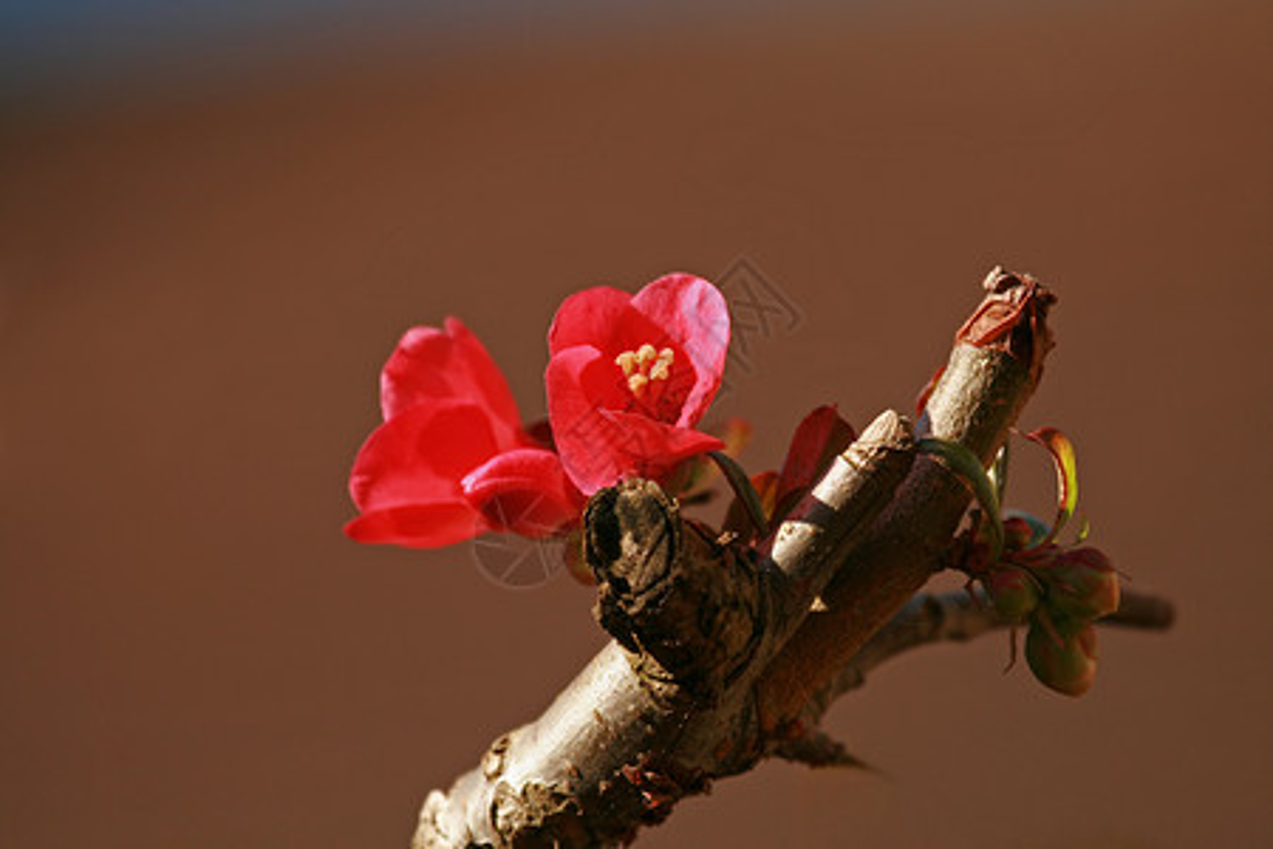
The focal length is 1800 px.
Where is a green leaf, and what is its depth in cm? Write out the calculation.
Location: (974, 482)
Endpoints: (934, 437), (1002, 553)
Size in the image = √((1002 - 934)² + (553 - 437)²) = 134 px
True size ≈ 1.7 cm
Depth = focal length × true size / size in the image = 1800 × 1.7 / 134 = 22.8 cm
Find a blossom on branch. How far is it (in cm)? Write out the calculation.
Location: (454, 454)
Endpoints: (397, 349), (499, 530)
Size in the image = √((499 - 397)² + (530 - 349)²) = 208 px
True size ≈ 3.0 cm
Depth = focal length × true size / size in the image = 1800 × 3.0 / 208 = 26.0 cm
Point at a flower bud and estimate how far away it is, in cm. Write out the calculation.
Location: (1062, 655)
Endpoints: (1036, 618), (1084, 691)
Size in the image = √((1084 - 1036)² + (691 - 618)²) = 87 px
True size ≈ 1.2 cm
Depth = focal length × true size / size in the image = 1800 × 1.2 / 87 = 24.8 cm
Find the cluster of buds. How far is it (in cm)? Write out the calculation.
Location: (1053, 604)
Endpoints: (1019, 516), (1084, 691)
Size in the image = √((1084 - 1019)² + (691 - 516)²) = 187 px
True size ≈ 2.6 cm
Depth = focal length × true size / size in the image = 1800 × 2.6 / 187 = 25.0 cm
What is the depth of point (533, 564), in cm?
26.8
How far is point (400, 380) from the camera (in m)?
0.269
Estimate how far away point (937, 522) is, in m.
0.238
